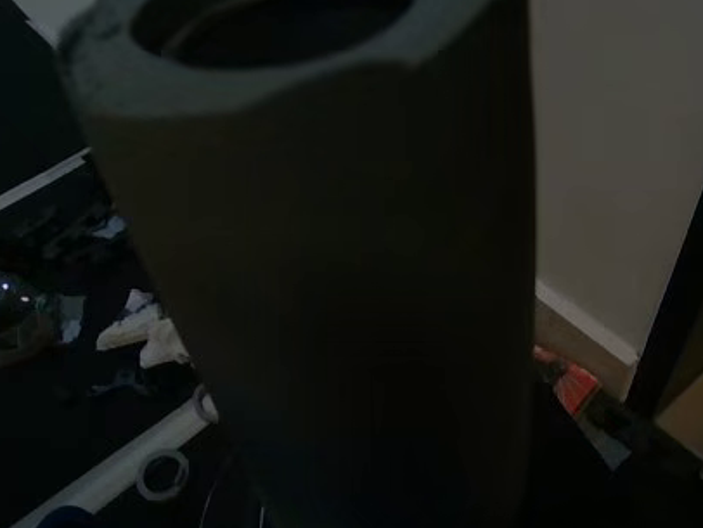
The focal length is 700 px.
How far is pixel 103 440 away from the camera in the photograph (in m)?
0.886

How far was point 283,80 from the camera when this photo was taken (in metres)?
0.048

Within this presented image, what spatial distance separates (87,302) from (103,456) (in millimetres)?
253

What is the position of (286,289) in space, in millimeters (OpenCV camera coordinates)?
(-5, 2, 54)

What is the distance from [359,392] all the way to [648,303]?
717mm

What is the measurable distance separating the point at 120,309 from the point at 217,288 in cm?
101.7

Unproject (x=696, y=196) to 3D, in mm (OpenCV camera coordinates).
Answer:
(279, -55, 579)

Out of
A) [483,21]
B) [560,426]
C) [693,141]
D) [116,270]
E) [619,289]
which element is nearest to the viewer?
[483,21]

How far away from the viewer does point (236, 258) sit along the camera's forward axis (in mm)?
52

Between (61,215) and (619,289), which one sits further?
(61,215)

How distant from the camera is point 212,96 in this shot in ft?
0.158

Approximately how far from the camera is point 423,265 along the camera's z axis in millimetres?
55

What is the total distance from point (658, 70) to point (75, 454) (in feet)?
2.538

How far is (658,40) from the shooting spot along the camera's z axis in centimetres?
51.5

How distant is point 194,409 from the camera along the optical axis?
2.945ft

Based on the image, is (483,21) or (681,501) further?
(681,501)

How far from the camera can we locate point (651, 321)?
726 millimetres

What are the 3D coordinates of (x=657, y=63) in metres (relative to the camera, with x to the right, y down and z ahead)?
(0.227, -0.150, 0.529)

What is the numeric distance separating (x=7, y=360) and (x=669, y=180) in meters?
0.855

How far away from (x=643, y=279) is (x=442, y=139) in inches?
27.63

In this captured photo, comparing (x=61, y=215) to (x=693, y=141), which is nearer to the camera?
(x=693, y=141)

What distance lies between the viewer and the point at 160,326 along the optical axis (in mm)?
942

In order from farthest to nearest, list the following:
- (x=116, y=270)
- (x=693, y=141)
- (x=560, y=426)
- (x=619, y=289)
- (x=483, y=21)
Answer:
(x=116, y=270)
(x=619, y=289)
(x=693, y=141)
(x=560, y=426)
(x=483, y=21)
